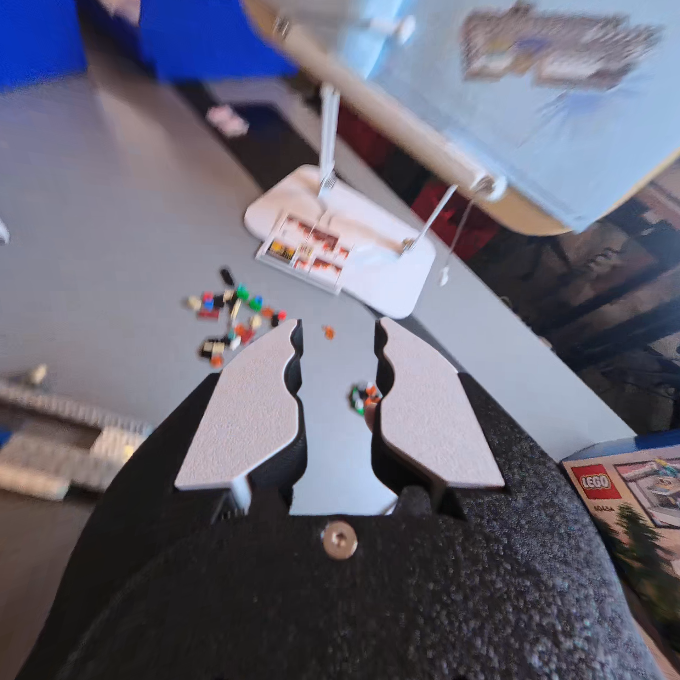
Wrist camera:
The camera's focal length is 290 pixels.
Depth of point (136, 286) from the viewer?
9.9 in
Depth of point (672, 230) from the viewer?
39.0 in
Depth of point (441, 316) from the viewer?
14.1 in
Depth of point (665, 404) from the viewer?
65.7 in
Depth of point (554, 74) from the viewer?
6.7 in
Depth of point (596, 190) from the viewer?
7.2 in
